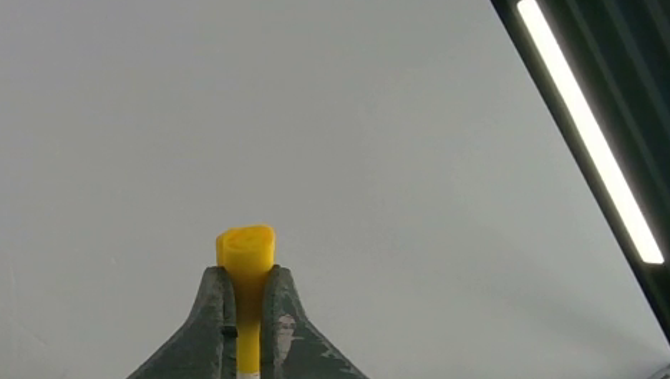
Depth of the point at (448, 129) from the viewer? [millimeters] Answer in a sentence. I'd say 778 millimeters.
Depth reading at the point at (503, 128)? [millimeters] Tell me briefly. Depth: 796 millimeters.
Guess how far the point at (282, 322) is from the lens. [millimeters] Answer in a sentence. It's 105 millimeters away.
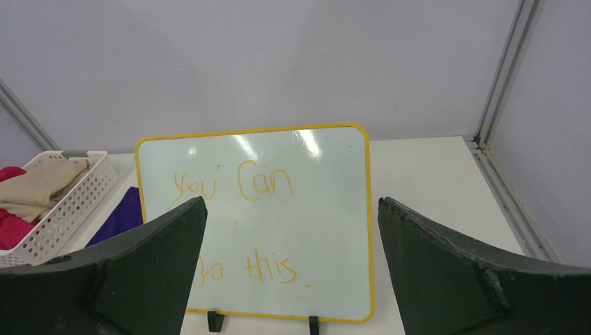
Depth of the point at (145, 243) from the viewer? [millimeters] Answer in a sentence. I'd say 88 millimeters.
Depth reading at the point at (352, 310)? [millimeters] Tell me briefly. Depth: 416 millimeters.
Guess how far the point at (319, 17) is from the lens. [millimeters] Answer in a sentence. It's 597 millimeters away.
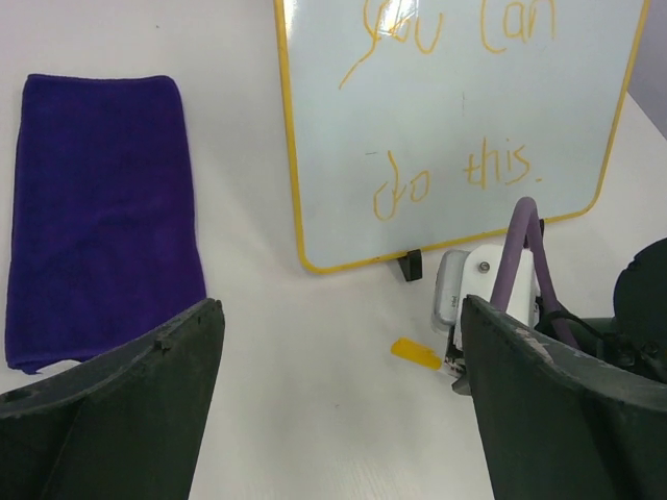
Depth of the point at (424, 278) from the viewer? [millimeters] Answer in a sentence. I'd say 454 millimeters.
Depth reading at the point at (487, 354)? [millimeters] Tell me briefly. Depth: 118 millimeters.
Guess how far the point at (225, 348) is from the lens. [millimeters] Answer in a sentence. It's 385 millimeters away.
